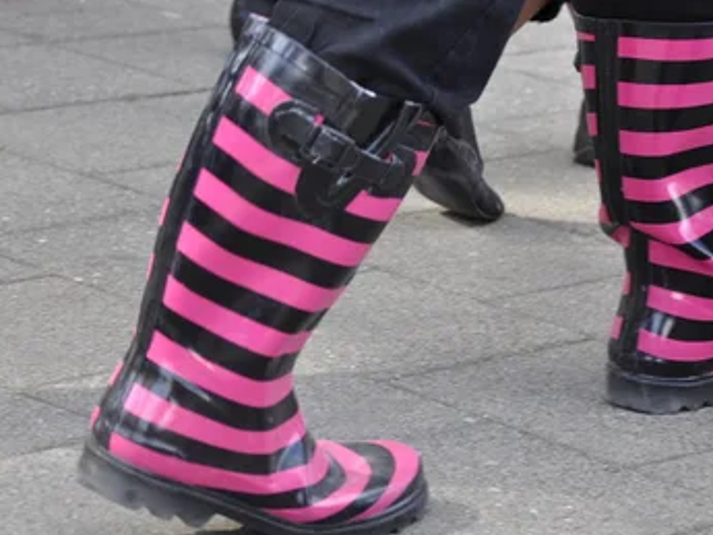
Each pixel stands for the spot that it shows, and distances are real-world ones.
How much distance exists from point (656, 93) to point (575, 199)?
2224mm

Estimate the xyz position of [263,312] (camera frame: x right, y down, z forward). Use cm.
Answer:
(-10, 5, 484)

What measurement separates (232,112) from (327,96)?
0.11m

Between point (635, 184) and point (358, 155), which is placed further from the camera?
point (635, 184)

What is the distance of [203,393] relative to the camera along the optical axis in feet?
16.2

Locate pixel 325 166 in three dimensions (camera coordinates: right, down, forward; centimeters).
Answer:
(-3, -11, 473)

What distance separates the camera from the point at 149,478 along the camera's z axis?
4.93m

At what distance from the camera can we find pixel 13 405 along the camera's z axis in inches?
231

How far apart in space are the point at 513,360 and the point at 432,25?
1.77 meters

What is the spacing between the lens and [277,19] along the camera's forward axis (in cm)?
479

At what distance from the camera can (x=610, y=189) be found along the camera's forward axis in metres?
6.16

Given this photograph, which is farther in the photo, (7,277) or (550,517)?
(7,277)

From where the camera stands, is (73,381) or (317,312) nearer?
(317,312)

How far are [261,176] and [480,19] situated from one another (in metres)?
0.32

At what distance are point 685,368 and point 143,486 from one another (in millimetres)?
1402

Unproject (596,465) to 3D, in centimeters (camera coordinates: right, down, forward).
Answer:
(31, 26, 569)

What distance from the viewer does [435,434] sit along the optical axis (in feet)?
19.2

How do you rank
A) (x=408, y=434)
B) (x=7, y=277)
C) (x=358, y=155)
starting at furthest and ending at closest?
(x=7, y=277)
(x=408, y=434)
(x=358, y=155)

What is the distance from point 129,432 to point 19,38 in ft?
17.1

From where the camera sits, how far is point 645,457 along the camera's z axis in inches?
227

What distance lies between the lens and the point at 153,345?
4.93m

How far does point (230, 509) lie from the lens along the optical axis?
16.4ft

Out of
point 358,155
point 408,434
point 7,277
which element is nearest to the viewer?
point 358,155
